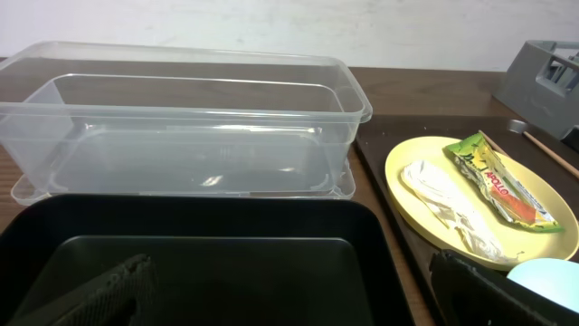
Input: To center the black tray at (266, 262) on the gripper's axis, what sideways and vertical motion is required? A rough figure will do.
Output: It's 2 centimeters left and 10 centimeters down.
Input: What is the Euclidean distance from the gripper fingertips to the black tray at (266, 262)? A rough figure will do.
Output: The black tray at (266, 262) is 15 centimeters away.
